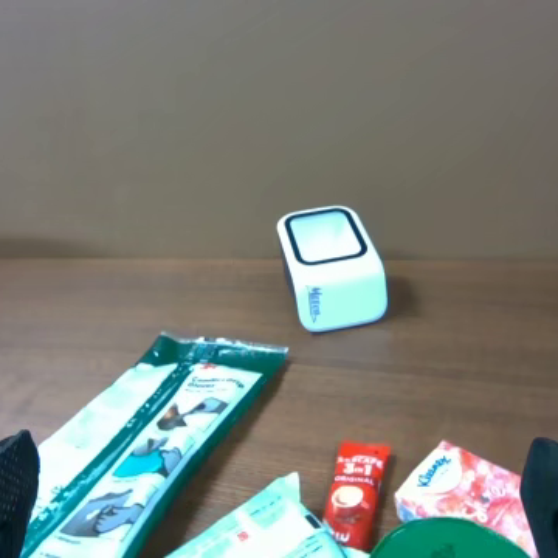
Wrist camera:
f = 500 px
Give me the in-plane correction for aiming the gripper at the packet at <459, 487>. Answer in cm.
Right: 10 cm, down: 16 cm.
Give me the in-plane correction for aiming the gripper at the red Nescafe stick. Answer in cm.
Right: 4 cm, down: 17 cm.
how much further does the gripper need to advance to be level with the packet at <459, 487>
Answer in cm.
Roughly 14 cm.
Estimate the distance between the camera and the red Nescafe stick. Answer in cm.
Roughly 29 cm.
